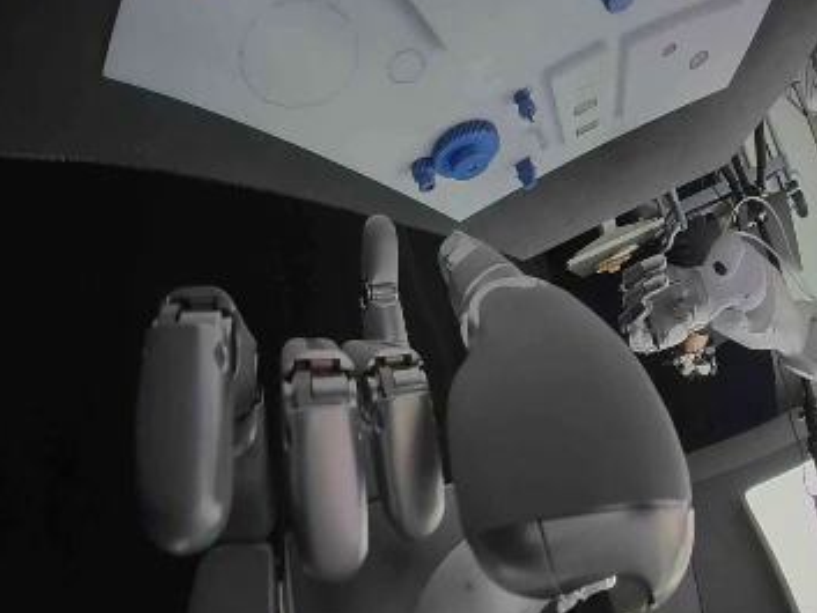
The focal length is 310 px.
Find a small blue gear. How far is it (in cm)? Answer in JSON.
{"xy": [464, 149], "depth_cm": 24.3}
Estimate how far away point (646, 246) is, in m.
1.736
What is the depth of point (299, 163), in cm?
21.1
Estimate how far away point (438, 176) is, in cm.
29.6
